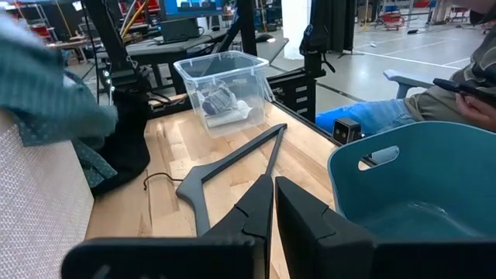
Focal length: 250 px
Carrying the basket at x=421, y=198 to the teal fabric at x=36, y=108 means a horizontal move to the left in the frame.
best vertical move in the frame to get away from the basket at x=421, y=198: up
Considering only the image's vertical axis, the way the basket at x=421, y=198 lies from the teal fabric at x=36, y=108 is down.
